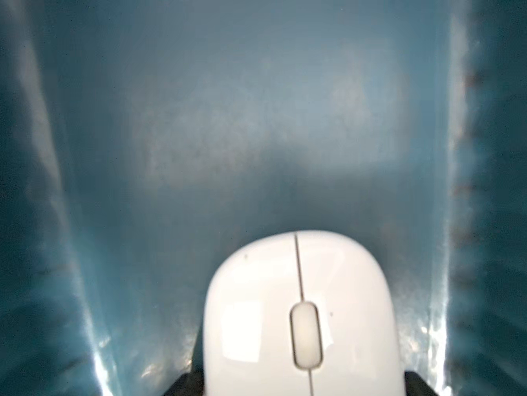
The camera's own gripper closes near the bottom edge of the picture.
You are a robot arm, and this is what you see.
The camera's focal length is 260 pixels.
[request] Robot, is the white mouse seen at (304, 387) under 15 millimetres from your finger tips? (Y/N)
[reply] N
